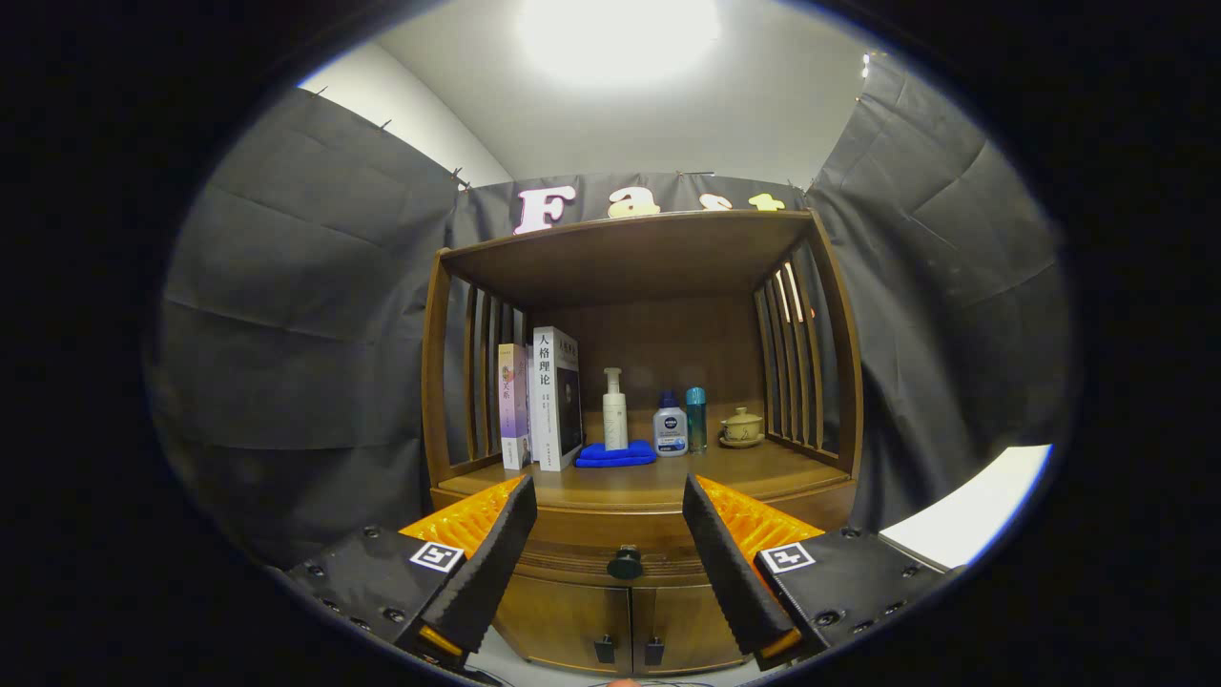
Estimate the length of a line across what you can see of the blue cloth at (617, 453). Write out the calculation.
True size ≈ 12.4 cm
Edges: (578, 457), (653, 451)
Size in pixels = √((653 - 578)² + (457 - 451)²) = 75 px
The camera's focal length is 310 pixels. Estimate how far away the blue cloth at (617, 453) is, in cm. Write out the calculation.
Distance = focal length · true size / size in pixels = 310 · 12.4 / 75 = 51.3 cm
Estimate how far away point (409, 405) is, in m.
0.802
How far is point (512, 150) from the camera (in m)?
2.628
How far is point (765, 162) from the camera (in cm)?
236.2
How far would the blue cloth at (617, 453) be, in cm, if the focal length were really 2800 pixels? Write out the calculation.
Distance = focal length · true size / size in pixels = 2800 · 12.4 / 75 = 462.9 cm
